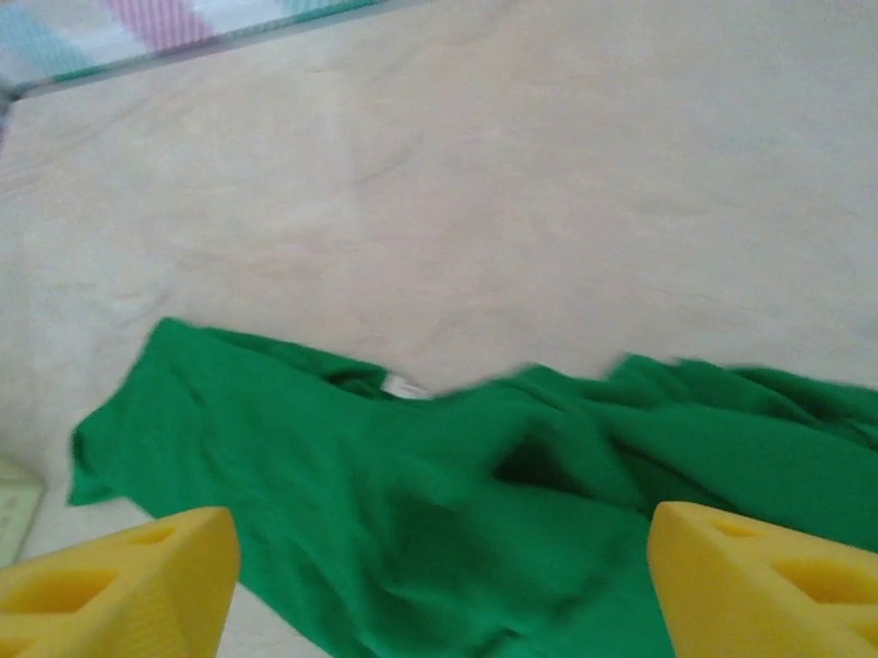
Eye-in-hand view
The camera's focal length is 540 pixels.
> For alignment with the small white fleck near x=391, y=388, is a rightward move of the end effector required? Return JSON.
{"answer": false}
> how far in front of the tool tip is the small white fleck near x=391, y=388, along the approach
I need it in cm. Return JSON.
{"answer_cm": 21.1}
